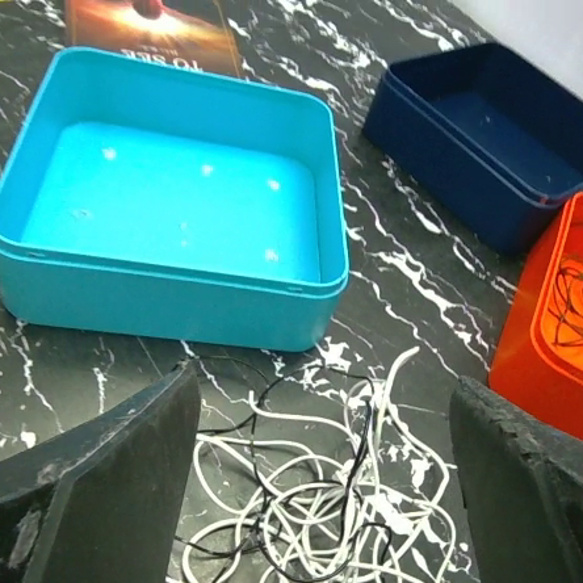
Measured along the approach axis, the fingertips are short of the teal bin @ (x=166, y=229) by 19.9 centimetres.
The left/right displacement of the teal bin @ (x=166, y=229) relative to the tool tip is 10.3 centimetres left.
